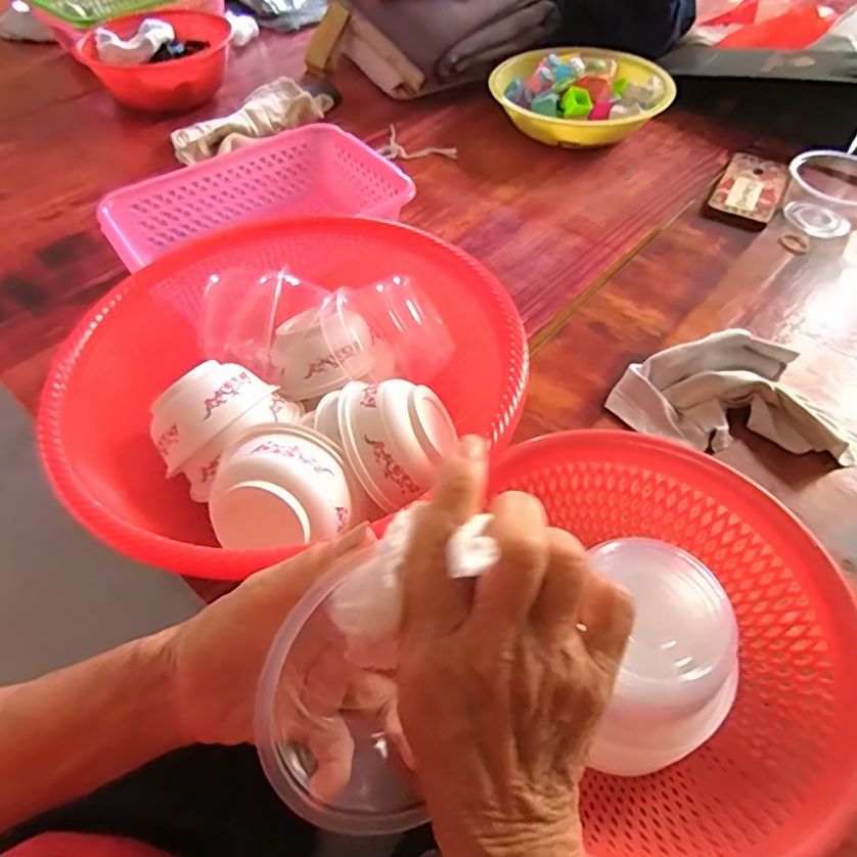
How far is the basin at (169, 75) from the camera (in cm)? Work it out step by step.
Edges: (76, 58), (227, 58)
Actual size ≈ 24.3 cm
Apparent size = 227 − 76 = 151 px
Focal length ≈ 580 px
Depth = focal length × actual size ÷ apparent size = 580 × 24.3 ÷ 151 = 93.3 cm
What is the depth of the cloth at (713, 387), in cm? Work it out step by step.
Edges: (612, 413), (856, 440)
Actual size ≈ 22.6 cm
Apparent size = √((856 − 612)² + (440 − 413)²) = 245 px
Depth = focal length × actual size ÷ apparent size = 580 × 22.6 ÷ 245 = 53.5 cm
